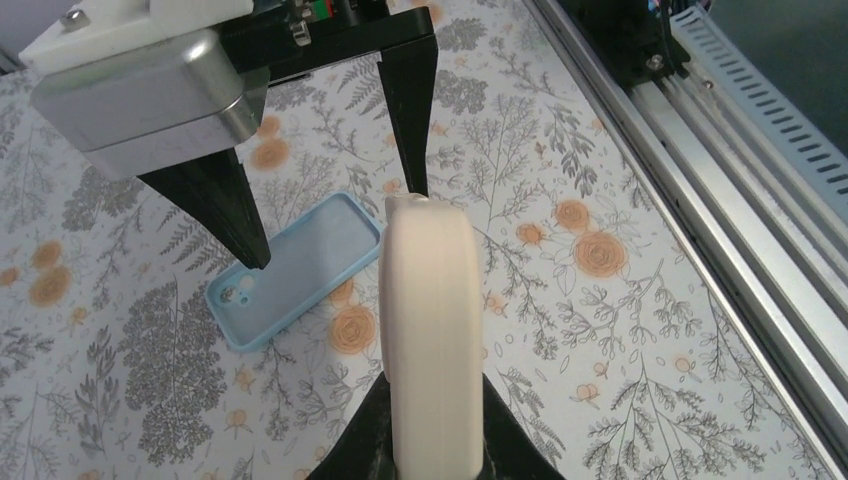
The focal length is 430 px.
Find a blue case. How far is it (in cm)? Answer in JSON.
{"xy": [325, 247], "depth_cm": 37.9}
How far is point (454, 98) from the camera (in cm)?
44.4
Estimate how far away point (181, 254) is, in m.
0.401
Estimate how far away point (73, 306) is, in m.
0.391
